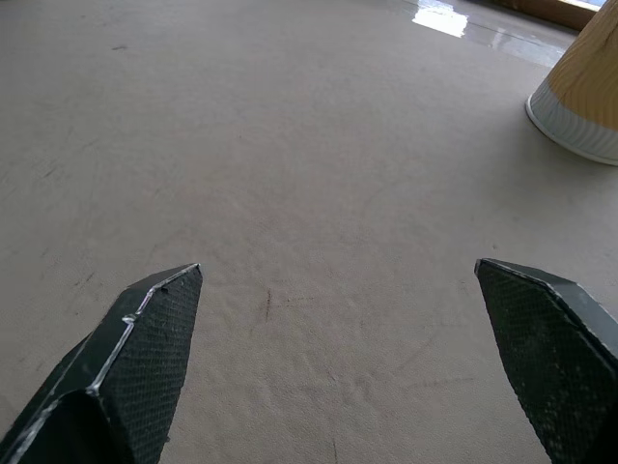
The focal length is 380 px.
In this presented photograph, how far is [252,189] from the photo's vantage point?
0.168 meters

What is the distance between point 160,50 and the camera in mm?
235

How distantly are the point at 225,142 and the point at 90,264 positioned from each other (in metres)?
0.083

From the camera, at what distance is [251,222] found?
157 mm

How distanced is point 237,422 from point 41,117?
17.8 centimetres

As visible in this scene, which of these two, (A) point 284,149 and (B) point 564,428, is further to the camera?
(A) point 284,149

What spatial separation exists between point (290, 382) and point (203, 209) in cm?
7.9

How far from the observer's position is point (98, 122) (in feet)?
0.622

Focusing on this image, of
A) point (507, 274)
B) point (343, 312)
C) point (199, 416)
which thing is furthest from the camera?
point (343, 312)

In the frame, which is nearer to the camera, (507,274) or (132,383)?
(132,383)

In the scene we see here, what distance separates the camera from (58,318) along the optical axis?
12.5 cm

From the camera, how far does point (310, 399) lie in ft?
0.380

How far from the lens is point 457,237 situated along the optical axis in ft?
0.534

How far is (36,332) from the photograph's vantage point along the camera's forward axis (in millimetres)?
122

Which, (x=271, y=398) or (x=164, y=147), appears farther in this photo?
(x=164, y=147)

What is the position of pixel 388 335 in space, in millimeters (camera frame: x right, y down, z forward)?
(29, 36, 131)

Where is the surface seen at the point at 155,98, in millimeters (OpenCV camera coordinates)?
(-80, -72, 205)

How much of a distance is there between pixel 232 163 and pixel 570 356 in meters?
0.147

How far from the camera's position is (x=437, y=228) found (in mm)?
165

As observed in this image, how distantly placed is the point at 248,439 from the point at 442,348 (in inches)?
2.74

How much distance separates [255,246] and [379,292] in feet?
0.166

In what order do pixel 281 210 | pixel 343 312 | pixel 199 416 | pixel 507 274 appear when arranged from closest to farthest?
pixel 507 274, pixel 199 416, pixel 343 312, pixel 281 210

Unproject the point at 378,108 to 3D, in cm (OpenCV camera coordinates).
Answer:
(4.2, -7.0, 21.8)
